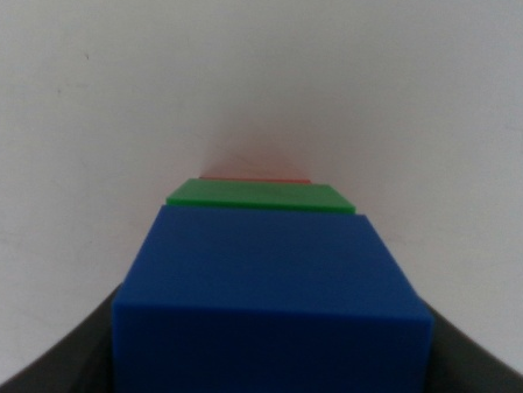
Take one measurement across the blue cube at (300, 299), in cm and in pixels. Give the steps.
True size ~ 5.8 cm
Opposite edges: (114, 299), (419, 299)
Size in the image = 419 - 114 = 305 px
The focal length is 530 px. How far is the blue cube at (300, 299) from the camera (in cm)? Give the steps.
Distance from the camera = focal length * true size / size in the image = 530 * 5.8 / 305 = 10.1 cm
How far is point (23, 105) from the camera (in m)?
0.234
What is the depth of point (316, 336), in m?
0.095
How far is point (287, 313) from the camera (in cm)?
9.5
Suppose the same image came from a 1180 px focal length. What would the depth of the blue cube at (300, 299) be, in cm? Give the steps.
Distance from the camera = focal length * true size / size in the image = 1180 * 5.8 / 305 = 22.4 cm
